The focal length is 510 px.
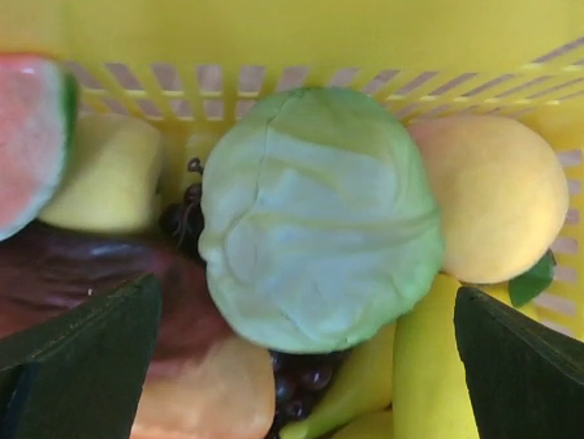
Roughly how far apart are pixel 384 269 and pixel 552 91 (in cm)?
11.1

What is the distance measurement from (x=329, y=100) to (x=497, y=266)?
0.370ft

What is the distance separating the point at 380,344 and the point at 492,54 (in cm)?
14.3

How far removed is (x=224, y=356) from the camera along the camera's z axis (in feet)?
0.592

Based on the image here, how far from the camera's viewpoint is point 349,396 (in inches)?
9.79

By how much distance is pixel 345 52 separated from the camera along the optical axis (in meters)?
0.152

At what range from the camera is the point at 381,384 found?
0.241m

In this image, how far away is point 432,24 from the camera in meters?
0.129

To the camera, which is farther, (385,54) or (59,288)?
(59,288)

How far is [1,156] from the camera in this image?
16.8 cm

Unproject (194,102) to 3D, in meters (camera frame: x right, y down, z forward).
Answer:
(-0.040, -0.048, 0.211)

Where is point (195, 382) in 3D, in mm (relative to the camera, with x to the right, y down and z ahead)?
(-33, 57, 177)

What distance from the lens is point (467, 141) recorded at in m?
0.219

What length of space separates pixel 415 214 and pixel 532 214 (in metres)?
0.079

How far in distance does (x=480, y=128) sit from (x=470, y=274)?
0.065 metres

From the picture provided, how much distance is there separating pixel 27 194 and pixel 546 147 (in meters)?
0.210

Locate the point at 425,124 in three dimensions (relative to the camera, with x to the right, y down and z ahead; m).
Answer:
(0.061, -0.043, 0.232)

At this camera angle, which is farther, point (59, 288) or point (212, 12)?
point (59, 288)

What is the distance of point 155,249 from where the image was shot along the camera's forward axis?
20.9 centimetres

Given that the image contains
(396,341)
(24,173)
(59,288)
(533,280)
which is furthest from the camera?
(533,280)

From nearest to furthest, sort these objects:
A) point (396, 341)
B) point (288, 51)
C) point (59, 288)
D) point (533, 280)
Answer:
point (288, 51), point (59, 288), point (396, 341), point (533, 280)

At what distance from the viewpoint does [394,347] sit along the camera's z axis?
21.6 cm

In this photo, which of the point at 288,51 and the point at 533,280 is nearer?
the point at 288,51
